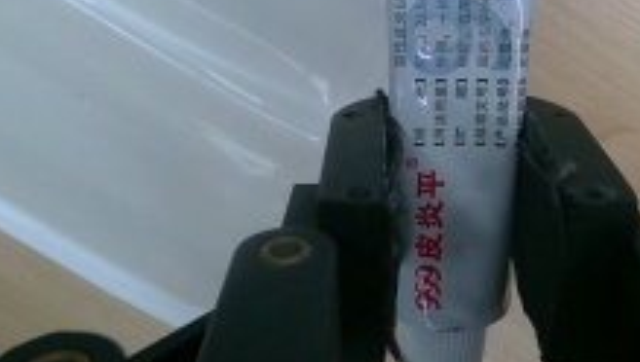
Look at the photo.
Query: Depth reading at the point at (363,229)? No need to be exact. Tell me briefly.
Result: The scene depth at the point at (363,229) is 0.08 meters.
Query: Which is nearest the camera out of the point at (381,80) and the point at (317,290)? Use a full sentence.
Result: Looking at the point at (381,80) and the point at (317,290), the camera sits closer to the point at (317,290).
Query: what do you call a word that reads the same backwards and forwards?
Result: a palindrome
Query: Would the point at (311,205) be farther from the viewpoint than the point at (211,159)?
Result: No
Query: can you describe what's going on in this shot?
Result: a dark gripper is holding a whitish tube with red chinese characters, cap end toward the bottom of the view. behind it there's a pale, shiny plastic-looking surface on the left and a light wood-look surface around it.
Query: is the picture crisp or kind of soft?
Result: kind of soft and grainy
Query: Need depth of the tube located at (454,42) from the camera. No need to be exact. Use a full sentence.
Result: The tube located at (454,42) appears at a camera distance of 0.08 meters.
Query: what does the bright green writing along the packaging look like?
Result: it's not green, the big writing is red
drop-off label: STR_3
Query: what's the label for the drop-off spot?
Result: the drop-off label is STR_3.
